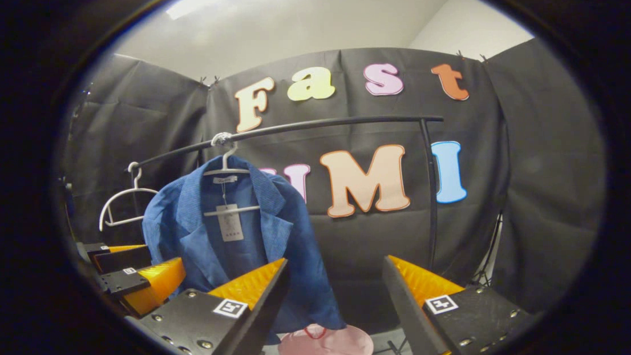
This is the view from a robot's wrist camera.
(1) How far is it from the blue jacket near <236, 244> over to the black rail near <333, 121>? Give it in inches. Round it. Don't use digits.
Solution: fifteen inches
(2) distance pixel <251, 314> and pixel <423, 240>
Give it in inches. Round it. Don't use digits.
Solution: thirty-two inches
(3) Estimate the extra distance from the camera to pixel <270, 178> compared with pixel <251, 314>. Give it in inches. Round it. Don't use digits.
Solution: fourteen inches
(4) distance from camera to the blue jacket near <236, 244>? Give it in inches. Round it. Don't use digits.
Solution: fifteen inches
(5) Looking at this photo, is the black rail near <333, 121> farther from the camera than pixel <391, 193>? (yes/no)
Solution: no
